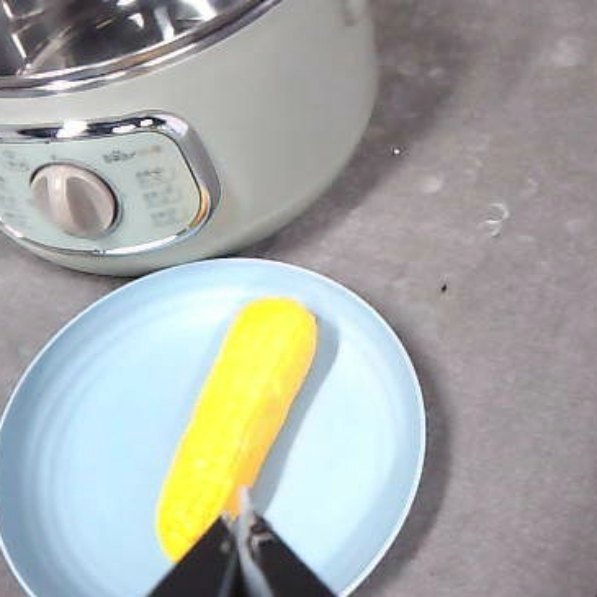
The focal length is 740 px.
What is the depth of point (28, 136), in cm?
31.9
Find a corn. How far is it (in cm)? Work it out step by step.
Pixel: (254, 380)
Edge pixels: (171, 557), (291, 301)
Span in pixels = √((291 - 171)² + (557 - 301)²) = 283 px
Physical span ≈ 12.9 cm
Depth = focal length · physical span / span in pixels = 740 · 12.9 / 283 = 33.7 cm
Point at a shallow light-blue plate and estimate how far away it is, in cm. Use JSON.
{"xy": [98, 412], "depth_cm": 37.1}
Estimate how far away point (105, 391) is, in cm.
37.7
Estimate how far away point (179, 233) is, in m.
0.357
